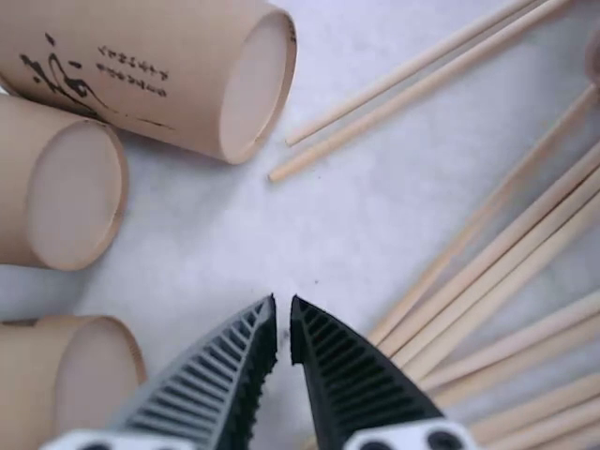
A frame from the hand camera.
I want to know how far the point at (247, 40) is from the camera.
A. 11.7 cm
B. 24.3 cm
A
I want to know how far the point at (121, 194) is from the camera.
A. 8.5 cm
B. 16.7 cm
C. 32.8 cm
B
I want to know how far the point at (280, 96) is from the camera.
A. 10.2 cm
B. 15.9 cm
B
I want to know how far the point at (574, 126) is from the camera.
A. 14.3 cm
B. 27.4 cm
A
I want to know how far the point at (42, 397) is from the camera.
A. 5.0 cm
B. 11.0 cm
B
